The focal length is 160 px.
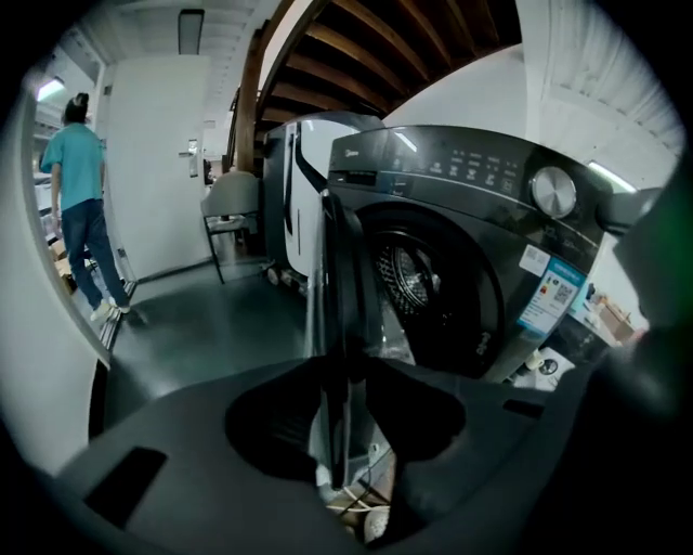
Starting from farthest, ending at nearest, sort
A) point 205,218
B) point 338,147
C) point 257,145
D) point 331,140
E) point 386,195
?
point 257,145 > point 205,218 > point 331,140 > point 338,147 > point 386,195

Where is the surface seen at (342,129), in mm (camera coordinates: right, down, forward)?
(-3, -612, 532)

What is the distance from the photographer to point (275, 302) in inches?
39.19

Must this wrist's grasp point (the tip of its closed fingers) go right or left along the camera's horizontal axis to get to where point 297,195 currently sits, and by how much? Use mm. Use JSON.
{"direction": "left", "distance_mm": 231}

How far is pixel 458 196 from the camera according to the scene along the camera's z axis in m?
0.202

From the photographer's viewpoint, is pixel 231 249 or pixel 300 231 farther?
pixel 231 249

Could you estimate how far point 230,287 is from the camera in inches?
42.22

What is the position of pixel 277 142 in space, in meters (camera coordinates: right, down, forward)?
(-0.344, -0.713, 0.674)

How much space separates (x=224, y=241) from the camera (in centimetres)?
174.0

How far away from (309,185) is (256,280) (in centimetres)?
85.9

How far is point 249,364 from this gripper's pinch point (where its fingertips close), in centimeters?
74.6

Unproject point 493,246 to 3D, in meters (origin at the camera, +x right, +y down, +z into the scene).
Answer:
(0.216, -0.046, 0.185)

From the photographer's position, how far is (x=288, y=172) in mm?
702

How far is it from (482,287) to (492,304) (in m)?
0.030

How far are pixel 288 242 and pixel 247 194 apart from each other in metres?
0.472

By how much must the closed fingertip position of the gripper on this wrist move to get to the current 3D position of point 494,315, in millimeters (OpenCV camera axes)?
(228, 5, 89)

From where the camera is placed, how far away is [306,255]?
2.690ft

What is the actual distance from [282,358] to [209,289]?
2.792 feet

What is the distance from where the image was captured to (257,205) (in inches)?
39.51

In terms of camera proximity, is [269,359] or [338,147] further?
[269,359]

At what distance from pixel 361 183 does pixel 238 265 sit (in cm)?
145.8

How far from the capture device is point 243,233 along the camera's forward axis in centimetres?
154.9

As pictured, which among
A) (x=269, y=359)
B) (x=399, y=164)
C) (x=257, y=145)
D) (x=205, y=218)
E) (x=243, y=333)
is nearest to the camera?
(x=399, y=164)

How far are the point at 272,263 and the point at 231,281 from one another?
36.9 centimetres

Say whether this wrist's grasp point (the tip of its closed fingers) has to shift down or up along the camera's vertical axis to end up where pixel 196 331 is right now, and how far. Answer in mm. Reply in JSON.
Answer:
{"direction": "down", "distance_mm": 241}

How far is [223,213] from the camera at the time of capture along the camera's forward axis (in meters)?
0.892

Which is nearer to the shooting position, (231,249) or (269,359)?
(269,359)
